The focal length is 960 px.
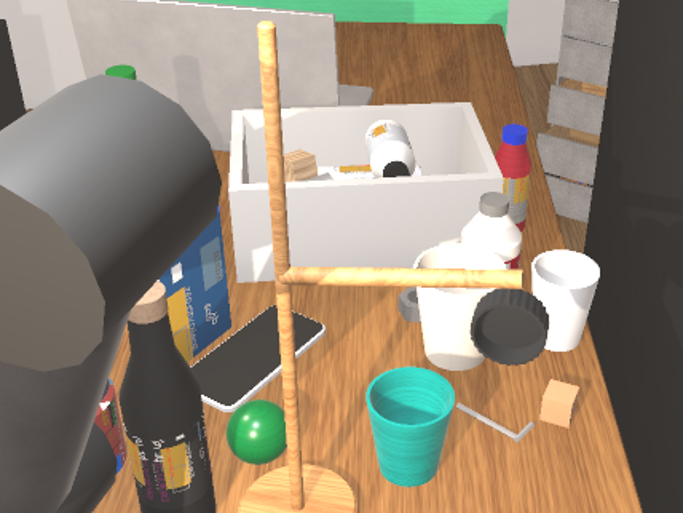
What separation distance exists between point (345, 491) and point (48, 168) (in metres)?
0.496

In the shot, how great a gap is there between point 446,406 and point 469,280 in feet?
0.753

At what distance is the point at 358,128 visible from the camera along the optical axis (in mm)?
1214

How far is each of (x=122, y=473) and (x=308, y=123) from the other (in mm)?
513

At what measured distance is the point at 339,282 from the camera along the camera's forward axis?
2.175ft

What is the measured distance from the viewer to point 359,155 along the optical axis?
4.053ft

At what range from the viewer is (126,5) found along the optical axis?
124.8 centimetres

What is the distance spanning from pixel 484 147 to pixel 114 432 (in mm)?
528

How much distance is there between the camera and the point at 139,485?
30.64 inches

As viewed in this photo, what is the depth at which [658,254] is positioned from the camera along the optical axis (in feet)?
4.965

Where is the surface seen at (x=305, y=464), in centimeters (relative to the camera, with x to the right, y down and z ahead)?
(-3.1, 18.2, 85.1)

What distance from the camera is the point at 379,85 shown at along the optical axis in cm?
155.5

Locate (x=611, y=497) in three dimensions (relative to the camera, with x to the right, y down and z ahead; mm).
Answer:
(236, 211, 822)

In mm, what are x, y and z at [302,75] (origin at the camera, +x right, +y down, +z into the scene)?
(-50, -235, 1258)

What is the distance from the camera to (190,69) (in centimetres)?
129.1

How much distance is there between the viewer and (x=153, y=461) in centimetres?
75.1
